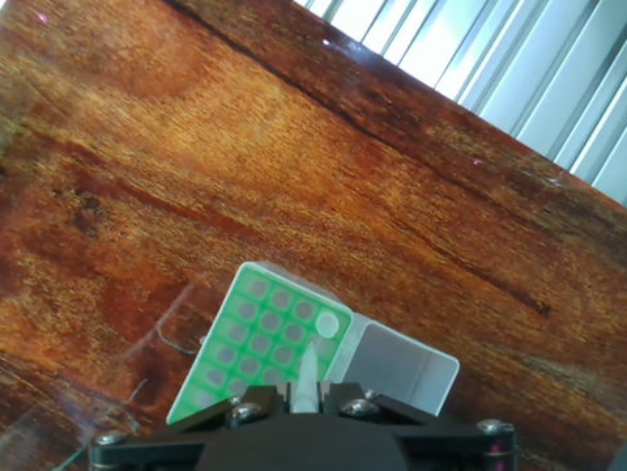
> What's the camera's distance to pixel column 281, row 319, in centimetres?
40.4 centimetres.
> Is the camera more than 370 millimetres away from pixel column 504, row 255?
Yes.
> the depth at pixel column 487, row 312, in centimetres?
Its depth is about 54.1 centimetres.
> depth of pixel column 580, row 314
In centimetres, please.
Pixel column 580, row 314 sits about 54.3 centimetres away.
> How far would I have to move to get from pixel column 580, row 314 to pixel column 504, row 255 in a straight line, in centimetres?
That's roughly 8.7 centimetres.
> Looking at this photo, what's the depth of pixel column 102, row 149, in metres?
It's about 0.535 metres away.
